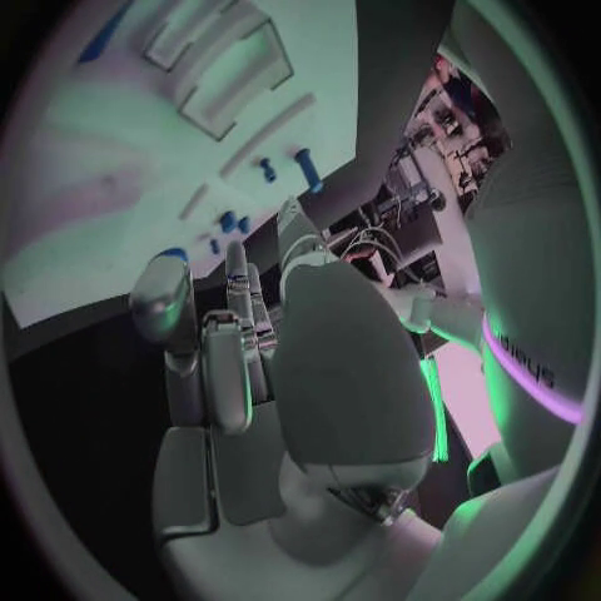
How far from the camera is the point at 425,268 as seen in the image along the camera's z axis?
7.192 feet

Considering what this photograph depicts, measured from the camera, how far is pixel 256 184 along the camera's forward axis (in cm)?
19.1

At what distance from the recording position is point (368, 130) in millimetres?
192

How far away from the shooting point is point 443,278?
214.7cm

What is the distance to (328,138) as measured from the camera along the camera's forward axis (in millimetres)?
175

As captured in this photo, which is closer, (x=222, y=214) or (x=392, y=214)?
(x=222, y=214)

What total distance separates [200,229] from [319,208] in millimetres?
303

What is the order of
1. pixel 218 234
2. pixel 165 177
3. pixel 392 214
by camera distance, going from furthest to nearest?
pixel 392 214 > pixel 218 234 > pixel 165 177

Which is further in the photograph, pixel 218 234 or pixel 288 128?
pixel 218 234

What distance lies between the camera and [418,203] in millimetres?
1089

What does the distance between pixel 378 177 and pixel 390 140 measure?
16.6cm

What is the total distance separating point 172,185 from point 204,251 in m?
0.160

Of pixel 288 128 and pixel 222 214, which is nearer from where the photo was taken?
pixel 288 128

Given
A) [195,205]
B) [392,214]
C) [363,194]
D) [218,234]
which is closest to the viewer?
[195,205]

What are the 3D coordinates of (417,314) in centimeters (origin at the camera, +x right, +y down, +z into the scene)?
(33.8, 3.5, 40.3)

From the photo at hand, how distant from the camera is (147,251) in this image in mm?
165

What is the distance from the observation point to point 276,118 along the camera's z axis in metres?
0.118

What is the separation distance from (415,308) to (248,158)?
48.1 centimetres

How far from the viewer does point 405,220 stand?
1182 millimetres

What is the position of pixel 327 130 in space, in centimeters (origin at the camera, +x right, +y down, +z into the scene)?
(3.7, -16.1, 16.2)

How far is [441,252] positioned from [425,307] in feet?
8.776

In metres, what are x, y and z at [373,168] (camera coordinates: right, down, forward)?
(0.181, -0.246, 0.329)

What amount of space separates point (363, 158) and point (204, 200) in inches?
11.19
